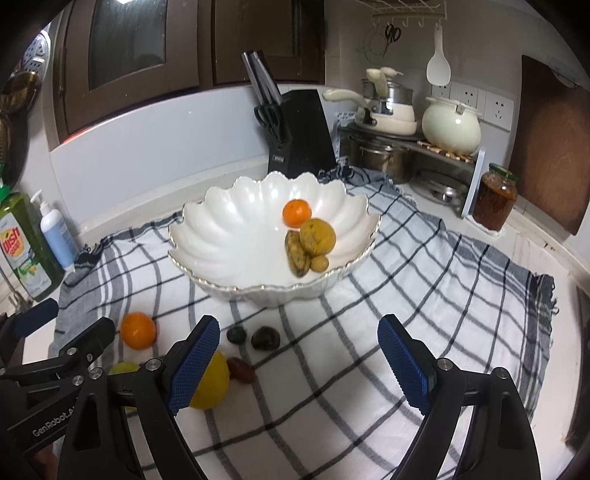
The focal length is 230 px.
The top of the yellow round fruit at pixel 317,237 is 0.06 m above the work surface.
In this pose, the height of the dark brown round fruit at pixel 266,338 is 0.02 m.
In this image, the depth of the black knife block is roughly 0.47 m.
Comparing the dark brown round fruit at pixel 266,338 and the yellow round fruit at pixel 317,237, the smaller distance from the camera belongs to the dark brown round fruit.
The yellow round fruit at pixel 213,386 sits 0.15 m from the camera.
